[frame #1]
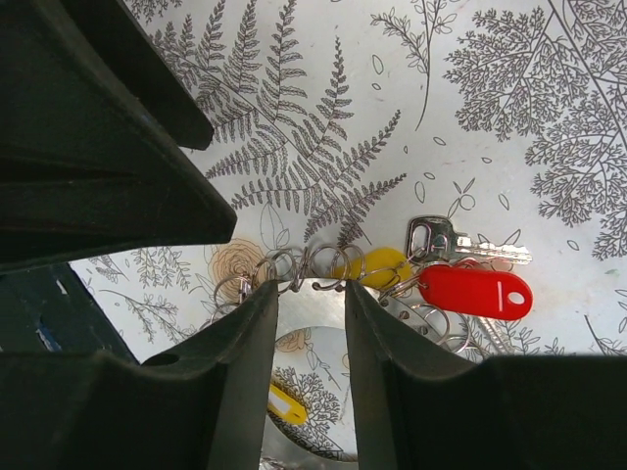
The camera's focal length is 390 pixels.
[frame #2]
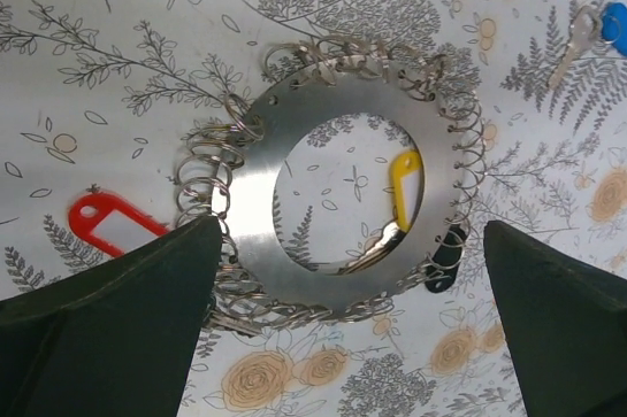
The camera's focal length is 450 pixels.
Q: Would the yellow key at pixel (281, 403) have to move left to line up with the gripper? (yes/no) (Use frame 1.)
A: no
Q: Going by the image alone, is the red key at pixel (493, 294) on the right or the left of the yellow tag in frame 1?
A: right
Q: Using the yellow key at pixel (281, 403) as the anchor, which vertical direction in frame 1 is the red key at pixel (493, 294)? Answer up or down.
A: up
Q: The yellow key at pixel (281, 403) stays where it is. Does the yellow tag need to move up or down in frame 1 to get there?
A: down
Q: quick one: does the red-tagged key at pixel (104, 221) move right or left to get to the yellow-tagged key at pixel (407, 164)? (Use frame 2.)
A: right
